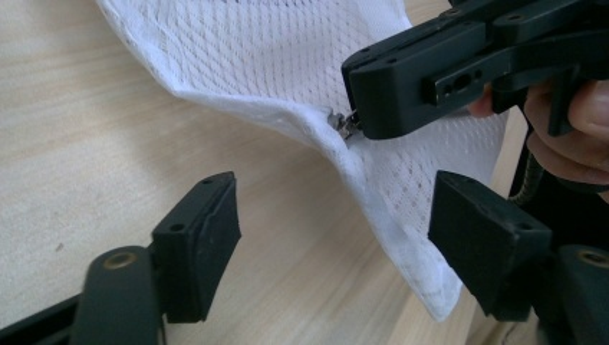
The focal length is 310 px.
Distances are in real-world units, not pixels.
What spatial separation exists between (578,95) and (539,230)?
72 millimetres

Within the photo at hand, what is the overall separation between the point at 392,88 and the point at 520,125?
0.438m

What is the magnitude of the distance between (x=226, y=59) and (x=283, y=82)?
0.033 m

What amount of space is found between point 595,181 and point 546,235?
11.6cm

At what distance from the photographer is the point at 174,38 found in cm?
13.2

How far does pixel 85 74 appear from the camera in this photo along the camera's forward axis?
0.114 metres

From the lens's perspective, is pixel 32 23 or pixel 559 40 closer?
pixel 559 40

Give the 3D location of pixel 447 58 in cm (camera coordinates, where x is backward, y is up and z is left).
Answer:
(-9.0, 3.3, -4.2)

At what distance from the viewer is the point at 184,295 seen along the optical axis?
64 mm

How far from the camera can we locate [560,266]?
60mm

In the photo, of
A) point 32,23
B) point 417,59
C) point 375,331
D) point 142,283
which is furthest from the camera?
point 375,331

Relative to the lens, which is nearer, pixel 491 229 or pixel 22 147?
pixel 491 229

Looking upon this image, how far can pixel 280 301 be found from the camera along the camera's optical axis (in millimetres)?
128

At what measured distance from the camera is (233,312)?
0.116m

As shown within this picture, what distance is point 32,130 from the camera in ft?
0.323

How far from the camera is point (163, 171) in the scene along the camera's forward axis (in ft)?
0.387

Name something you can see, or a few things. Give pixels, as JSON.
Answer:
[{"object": "mesh", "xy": [287, 58]}]

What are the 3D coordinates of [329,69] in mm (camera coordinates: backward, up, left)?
(-193, 64, -15)
